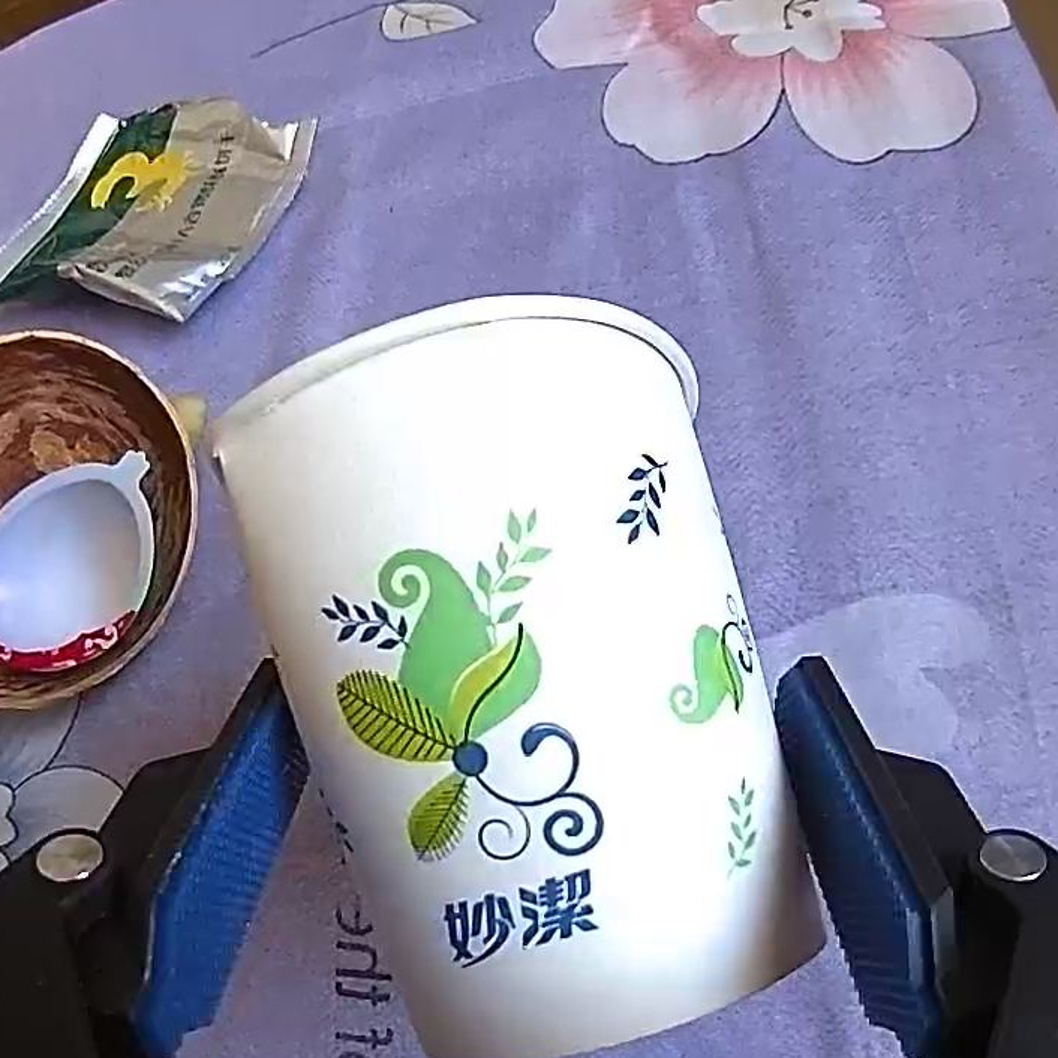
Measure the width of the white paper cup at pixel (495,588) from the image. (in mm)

52 millimeters

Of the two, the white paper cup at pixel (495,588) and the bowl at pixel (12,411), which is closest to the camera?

The white paper cup

